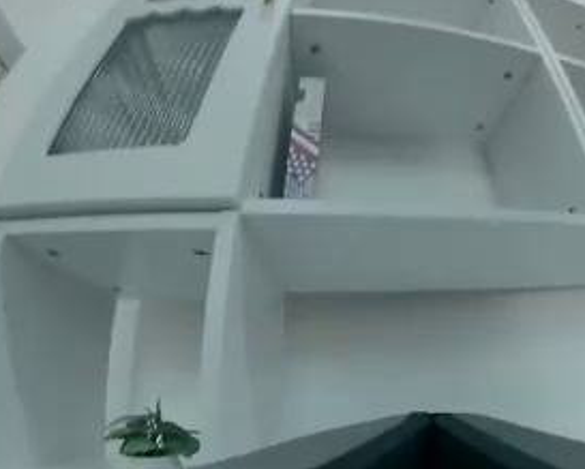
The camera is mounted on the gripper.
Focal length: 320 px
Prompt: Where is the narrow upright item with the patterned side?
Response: On the upper open shelf

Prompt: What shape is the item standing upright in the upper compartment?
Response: Thin, tall and rectangular

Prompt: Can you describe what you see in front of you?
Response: I see a white shelving unit with a ribbed panel in a door, a narrow patterned item standing in an upper compartment, a green plant at the lower left, and a dark shape at the bottom edge.

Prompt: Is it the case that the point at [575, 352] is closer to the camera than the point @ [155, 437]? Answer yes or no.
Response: No

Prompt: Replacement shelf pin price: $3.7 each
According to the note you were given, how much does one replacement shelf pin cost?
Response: $3.7

